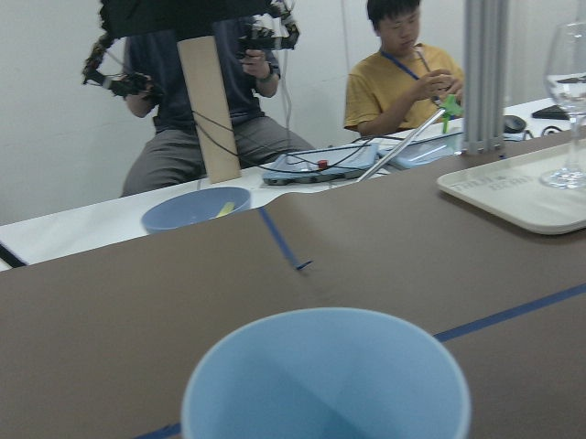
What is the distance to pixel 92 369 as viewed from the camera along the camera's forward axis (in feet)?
1.20

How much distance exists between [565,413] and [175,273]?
405 millimetres

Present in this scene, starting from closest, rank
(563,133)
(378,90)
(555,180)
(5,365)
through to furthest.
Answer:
1. (5,365)
2. (555,180)
3. (563,133)
4. (378,90)

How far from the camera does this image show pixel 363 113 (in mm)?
1741

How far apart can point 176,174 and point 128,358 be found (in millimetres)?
1089

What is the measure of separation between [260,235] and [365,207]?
0.509 ft

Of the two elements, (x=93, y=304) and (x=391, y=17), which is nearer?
(x=93, y=304)

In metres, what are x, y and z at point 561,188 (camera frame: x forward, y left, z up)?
(0.542, -0.342, 0.042)

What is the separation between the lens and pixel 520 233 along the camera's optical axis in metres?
0.46

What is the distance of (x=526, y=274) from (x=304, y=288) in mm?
206

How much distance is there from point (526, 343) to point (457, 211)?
25.2cm

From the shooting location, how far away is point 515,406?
0.856 ft

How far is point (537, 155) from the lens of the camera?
65.6 centimetres

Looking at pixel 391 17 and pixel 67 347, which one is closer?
pixel 67 347

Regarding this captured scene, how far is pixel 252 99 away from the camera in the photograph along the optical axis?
1624 millimetres

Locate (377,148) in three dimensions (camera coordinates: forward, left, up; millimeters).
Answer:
(1188, -235, 205)

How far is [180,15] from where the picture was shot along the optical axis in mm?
1090

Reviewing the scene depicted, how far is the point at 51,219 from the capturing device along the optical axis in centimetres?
117.9

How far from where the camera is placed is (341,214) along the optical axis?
1.951ft

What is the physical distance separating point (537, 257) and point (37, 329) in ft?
1.68

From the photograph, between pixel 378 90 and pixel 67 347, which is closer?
pixel 67 347

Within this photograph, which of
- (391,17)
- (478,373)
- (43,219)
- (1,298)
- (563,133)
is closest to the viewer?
(478,373)

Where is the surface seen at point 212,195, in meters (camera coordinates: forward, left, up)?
(0.845, 0.160, 0.053)
